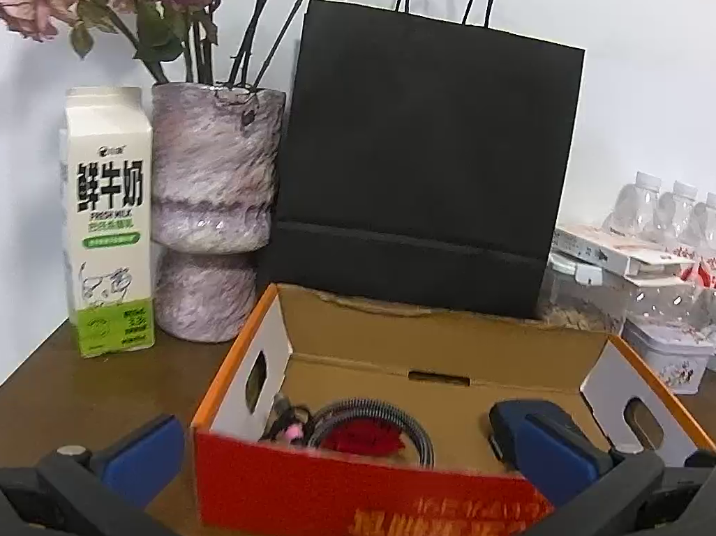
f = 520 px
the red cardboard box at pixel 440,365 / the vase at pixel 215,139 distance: 11 inches
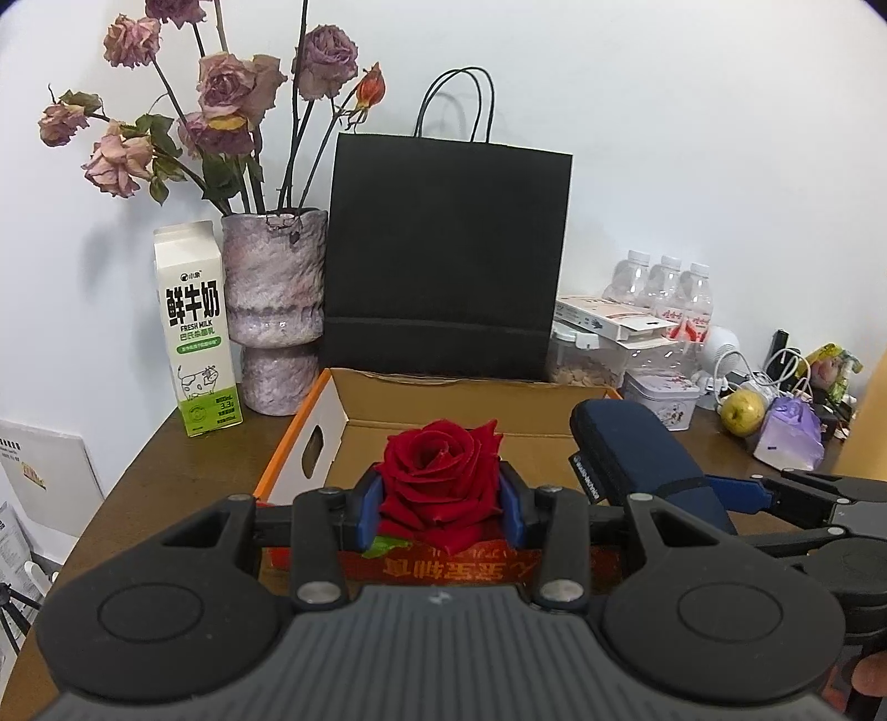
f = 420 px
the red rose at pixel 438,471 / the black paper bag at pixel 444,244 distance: 13 inches
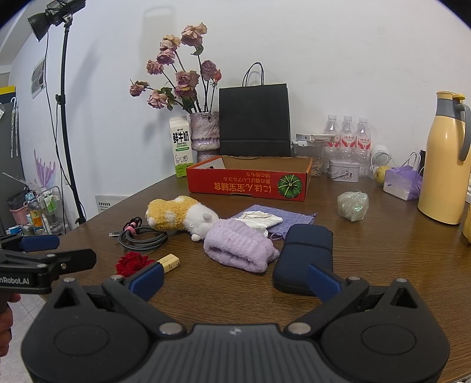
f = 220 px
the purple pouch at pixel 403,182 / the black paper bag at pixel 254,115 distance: 21 inches
